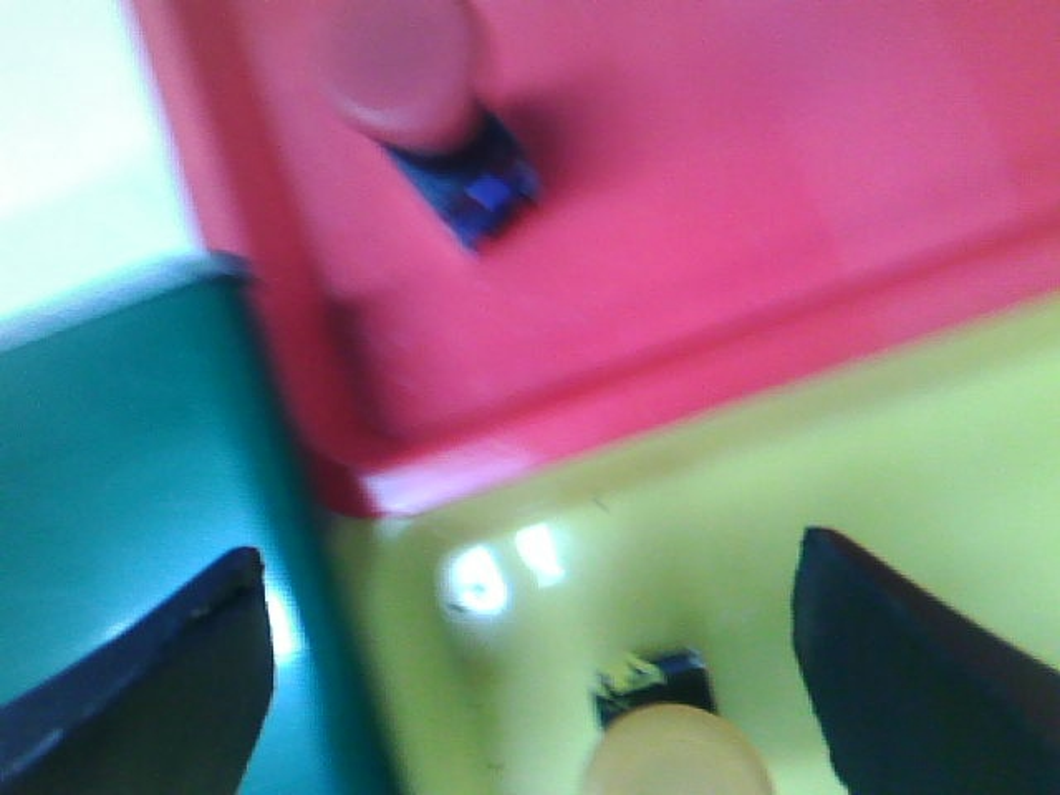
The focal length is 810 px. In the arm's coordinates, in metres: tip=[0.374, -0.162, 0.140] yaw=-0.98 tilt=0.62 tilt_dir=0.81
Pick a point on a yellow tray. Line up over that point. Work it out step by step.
Yellow tray: pixel (926, 479)
Going straight down, the gripper lands at: (599, 590)
Offset right in the image ≈ 0.090 m
Offset up in the image ≈ 0.027 m
Image right, in the arm's axes = (cos(yaw), sin(yaw)) = (cos(-0.98), sin(-0.98)) = (0.557, -0.830)
Image up, in the arm's axes = (-sin(yaw), cos(yaw)) = (0.830, 0.557)
Move = offset right · image right + offset up · image up = 0.090 · (0.557, -0.830) + 0.027 · (0.830, 0.557) = (0.073, -0.060) m
Goal = tip + move = (0.374, -0.162) + (0.073, -0.060) = (0.447, -0.222) m
Distance to move = √(0.073² + (-0.060)²) = 0.094 m
Lined up before moving (within 0.02 m)? 0.094 ≥ 0.02, so no
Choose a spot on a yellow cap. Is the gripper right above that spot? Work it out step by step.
Yellow cap: pixel (681, 752)
Going straight down, the gripper lands at: (599, 590)
Offset right in the image ≈ 0.019 m
Offset up in the image ≈ -0.029 m
Image right, in the arm's axes = (cos(yaw), sin(yaw)) = (cos(-0.98), sin(-0.98)) = (0.557, -0.830)
Image up, in the arm's axes = (-sin(yaw), cos(yaw)) = (0.830, 0.557)
Move = offset right · image right + offset up · image up = 0.019 · (0.557, -0.830) + (-0.029) · (0.830, 0.557) = (-0.013, -0.032) m
Goal = tip + move = (0.374, -0.162) + (-0.013, -0.032) = (0.361, -0.194) m
Distance to move = √((-0.013)² + (-0.032)²) = 0.035 m
Lined up (within 0.02 m)? 0.035 ≥ 0.02, so no
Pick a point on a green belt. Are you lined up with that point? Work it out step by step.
Green belt: pixel (633, 676)
Going straight down, the gripper lands at: (599, 590)
Offset right in the image ≈ 0.008 m
Offset up in the image ≈ -0.022 m
Image right, in the arm's axes = (cos(yaw), sin(yaw)) = (cos(-0.98), sin(-0.98)) = (0.557, -0.830)
Image up, in the arm's axes = (-sin(yaw), cos(yaw)) = (0.830, 0.557)
Move = offset right · image right + offset up · image up = 0.008 · (0.557, -0.830) + (-0.022) · (0.830, 0.557) = (-0.014, -0.019) m
Goal = tip + move = (0.374, -0.162) + (-0.014, -0.019) = (0.360, -0.181) m
Distance to move = √((-0.014)² + (-0.019)²) = 0.024 m
Lined up (within 0.02 m)? 0.024 ≥ 0.02, so no
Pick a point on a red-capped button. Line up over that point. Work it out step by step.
Red-capped button: pixel (404, 75)
Going straight down, the gripper lands at: (599, 590)
Offset right in the image ≈ -0.030 m
Offset up in the image ≈ 0.108 m
Image right, in the arm's axes = (cos(yaw), sin(yaw)) = (cos(-0.98), sin(-0.98)) = (0.557, -0.830)
Image up, in the arm's axes = (-sin(yaw), cos(yaw)) = (0.830, 0.557)
Move = offset right · image right + offset up · image up = -0.030 · (0.557, -0.830) + 0.108 · (0.830, 0.557) = (0.073, 0.085) m
Goal = tip + move = (0.374, -0.162) + (0.073, 0.085) = (0.447, -0.077) m
Distance to move = √(0.073² + 0.085²) = 0.112 m
Lined up before moving (within 0.02 m)? 0.112 ≥ 0.02, so no
